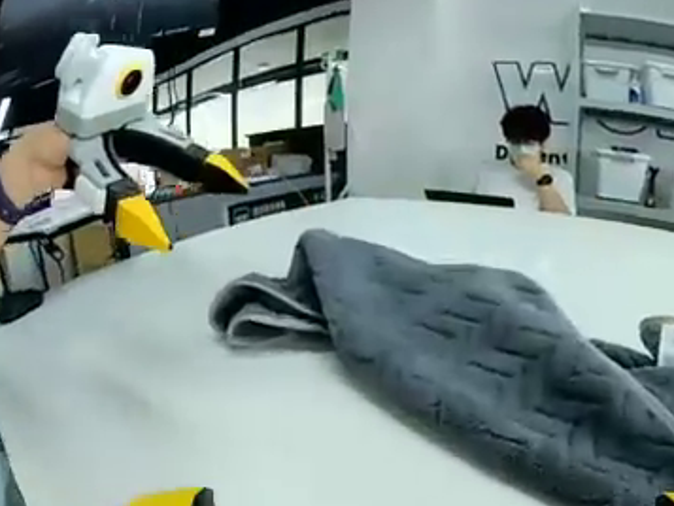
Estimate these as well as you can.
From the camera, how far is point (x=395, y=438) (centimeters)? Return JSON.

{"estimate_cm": 23.0}

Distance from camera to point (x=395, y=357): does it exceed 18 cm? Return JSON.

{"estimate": true}

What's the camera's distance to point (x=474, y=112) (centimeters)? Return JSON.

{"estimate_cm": 243.9}

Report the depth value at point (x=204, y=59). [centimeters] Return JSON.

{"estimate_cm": 412.0}

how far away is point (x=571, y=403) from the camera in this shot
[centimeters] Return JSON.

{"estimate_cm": 18.3}

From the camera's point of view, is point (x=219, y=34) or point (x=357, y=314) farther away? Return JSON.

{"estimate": "point (x=219, y=34)"}

